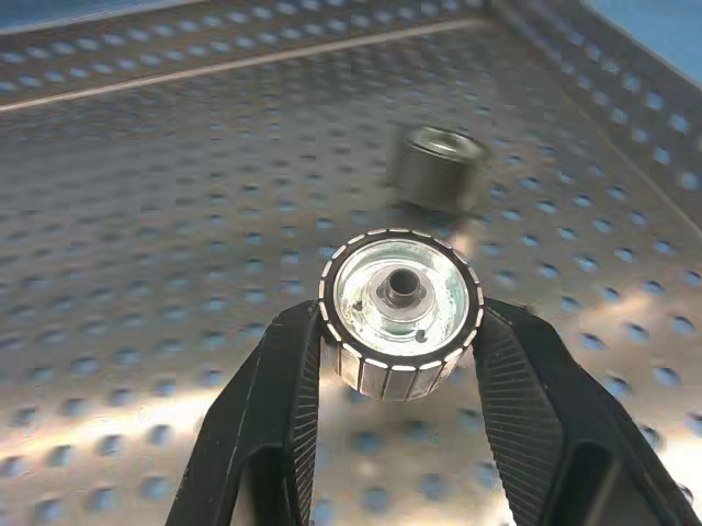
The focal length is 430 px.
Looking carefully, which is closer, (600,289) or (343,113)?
(600,289)

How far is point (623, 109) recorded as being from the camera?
0.726 feet

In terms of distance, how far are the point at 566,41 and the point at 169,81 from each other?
0.26 m

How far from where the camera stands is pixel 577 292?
0.17 m

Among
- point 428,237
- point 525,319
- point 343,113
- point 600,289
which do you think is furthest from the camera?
point 343,113

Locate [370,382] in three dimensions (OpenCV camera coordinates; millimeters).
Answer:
(6, 26, 93)

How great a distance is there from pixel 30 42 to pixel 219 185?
6.20 inches

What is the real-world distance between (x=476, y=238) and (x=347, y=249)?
0.355ft

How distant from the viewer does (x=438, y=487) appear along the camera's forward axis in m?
0.13

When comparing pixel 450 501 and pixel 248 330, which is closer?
pixel 450 501

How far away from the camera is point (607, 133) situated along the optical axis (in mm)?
228

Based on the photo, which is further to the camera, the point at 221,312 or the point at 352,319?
the point at 221,312

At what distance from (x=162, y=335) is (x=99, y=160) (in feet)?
0.45

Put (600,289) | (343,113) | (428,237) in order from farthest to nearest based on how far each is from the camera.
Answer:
1. (343,113)
2. (600,289)
3. (428,237)

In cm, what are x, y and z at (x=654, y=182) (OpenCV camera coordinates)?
(14.9, -3.9, 20.5)

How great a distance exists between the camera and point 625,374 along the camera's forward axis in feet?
0.50

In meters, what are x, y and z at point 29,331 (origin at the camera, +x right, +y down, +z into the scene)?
(-0.134, 0.029, 0.183)

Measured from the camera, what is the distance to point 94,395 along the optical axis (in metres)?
0.16

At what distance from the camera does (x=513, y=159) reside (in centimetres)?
22.3

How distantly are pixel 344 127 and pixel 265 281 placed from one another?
116mm

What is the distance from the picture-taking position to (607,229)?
0.622ft

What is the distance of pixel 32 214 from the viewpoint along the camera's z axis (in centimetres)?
22.6

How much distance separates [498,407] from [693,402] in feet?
0.36
